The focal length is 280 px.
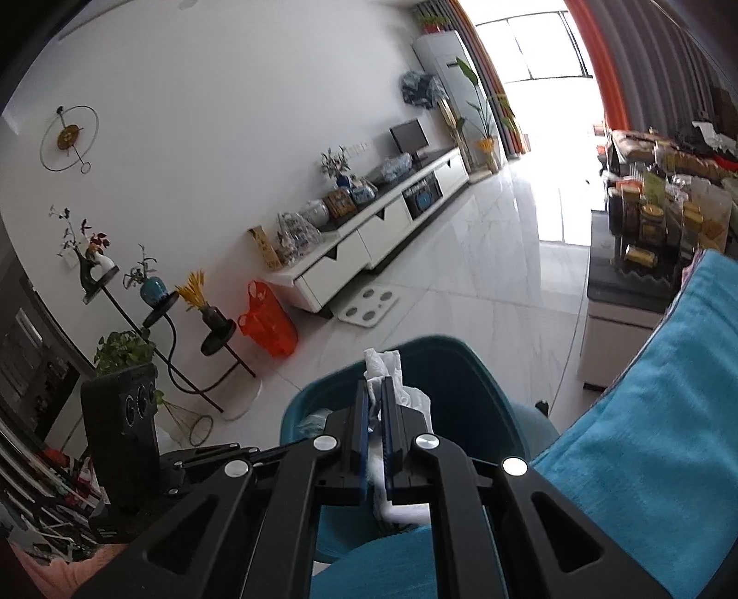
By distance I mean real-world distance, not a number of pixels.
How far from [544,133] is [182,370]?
163.21 inches

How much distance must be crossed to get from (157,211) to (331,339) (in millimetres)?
1220

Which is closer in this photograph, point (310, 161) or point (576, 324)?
point (576, 324)

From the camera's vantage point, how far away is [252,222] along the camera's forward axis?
1.504 meters

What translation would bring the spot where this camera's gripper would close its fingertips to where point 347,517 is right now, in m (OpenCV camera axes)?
(-0.026, 0.162, 0.104)

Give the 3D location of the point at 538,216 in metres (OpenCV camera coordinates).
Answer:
(1.136, -0.701, 1.604)

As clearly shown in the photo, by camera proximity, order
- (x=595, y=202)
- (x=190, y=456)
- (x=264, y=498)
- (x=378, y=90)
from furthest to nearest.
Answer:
(x=378, y=90), (x=595, y=202), (x=190, y=456), (x=264, y=498)

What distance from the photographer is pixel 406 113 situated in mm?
2137

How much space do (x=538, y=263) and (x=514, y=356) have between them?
0.637m

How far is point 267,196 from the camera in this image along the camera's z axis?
1.528 m

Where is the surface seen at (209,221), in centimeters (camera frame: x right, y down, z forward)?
(-90.8, -54.6, 132.9)

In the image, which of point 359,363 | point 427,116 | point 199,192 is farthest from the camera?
point 427,116

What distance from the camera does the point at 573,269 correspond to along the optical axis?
1.144 meters

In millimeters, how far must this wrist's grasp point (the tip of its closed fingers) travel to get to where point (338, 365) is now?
1214

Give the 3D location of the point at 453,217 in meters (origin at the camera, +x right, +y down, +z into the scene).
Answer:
(0.621, -0.782, 2.021)

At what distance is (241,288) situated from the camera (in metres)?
1.528

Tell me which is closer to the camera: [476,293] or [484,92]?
[476,293]

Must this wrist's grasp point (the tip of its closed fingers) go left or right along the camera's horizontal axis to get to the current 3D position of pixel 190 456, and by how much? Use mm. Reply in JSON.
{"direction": "left", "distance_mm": 140}

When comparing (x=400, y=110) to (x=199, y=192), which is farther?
(x=400, y=110)

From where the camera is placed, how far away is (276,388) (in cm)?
136.8

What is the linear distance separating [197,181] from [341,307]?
1.149m

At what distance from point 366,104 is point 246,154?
114.7cm

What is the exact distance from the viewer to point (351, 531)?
21.7 cm

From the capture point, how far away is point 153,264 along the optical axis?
1001 millimetres

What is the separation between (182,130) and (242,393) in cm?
158.5

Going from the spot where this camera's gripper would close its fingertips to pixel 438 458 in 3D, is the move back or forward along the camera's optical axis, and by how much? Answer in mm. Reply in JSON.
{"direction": "back", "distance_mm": 59}

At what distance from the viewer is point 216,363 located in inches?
58.30
